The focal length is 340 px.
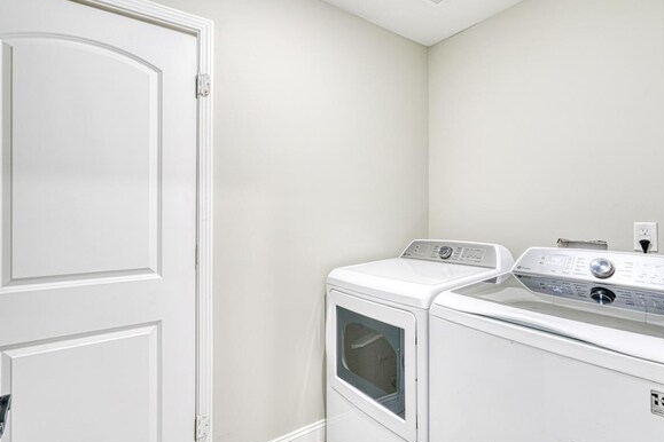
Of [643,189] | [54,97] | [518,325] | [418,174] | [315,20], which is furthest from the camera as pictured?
[418,174]

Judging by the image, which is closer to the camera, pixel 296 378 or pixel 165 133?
pixel 165 133

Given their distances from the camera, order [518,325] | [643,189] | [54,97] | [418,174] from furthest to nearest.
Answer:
[418,174], [643,189], [54,97], [518,325]

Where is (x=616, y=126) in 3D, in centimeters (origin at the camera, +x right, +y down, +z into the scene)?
(136, -45, 158)

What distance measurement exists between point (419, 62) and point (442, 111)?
1.31ft

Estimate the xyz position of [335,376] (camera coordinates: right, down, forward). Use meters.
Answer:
(0.02, 0.82, 1.81)

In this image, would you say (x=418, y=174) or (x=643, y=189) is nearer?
(x=643, y=189)

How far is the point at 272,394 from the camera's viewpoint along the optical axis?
1.77m

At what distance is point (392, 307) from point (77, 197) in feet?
4.30

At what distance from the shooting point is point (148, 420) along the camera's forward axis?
1453mm

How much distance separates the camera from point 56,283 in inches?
50.4

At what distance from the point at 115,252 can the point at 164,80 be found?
29.5 inches

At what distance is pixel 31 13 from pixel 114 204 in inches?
28.2

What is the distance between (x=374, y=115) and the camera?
2169mm

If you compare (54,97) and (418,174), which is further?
(418,174)

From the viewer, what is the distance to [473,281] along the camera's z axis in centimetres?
153

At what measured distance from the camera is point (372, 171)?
2.16 m

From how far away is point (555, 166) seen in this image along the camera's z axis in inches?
71.0

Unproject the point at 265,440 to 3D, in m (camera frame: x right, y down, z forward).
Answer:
(-0.34, 1.12, 1.75)

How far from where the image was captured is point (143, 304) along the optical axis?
144 centimetres

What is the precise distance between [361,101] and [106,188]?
1.46m

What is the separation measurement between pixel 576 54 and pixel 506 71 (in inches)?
14.4

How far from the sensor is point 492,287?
4.55ft
